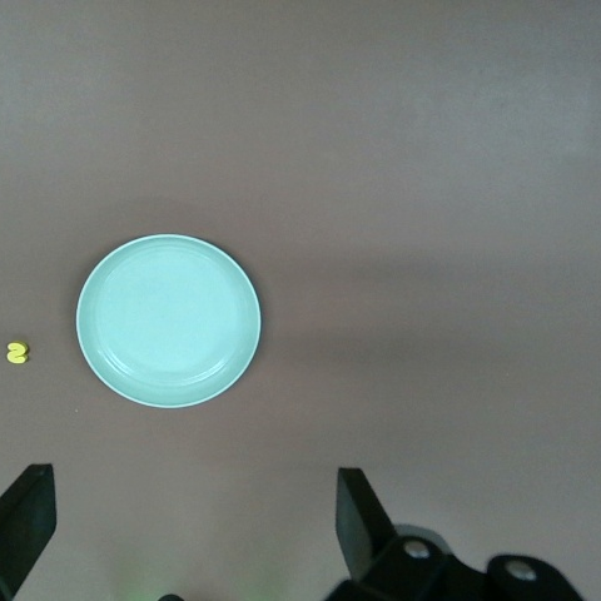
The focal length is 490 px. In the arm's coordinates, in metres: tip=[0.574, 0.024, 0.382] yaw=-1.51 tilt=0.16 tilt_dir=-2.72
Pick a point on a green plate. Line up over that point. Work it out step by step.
Green plate: at (169, 319)
Going straight down, the gripper lands at: (199, 267)
Offset right in the image ≈ -0.035 m
Offset up in the image ≈ -0.059 m
Image right, in the arm's axes = (cos(yaw), sin(yaw)) = (cos(-1.51), sin(-1.51)) = (0.061, -0.998)
Image up, in the arm's axes = (-sin(yaw), cos(yaw)) = (0.998, 0.061)
Move = offset right * image right + offset up * image up = -0.035 * (0.061, -0.998) + (-0.059) * (0.998, 0.061) = (-0.061, 0.031) m
Target = tip + move = (0.574, 0.024) + (-0.061, 0.031) = (0.513, 0.055) m
Distance to move = sqrt((-0.061)^2 + 0.031^2) = 0.068 m
Lined up before moving (within 0.02 m)? 0.068 >= 0.02, so no
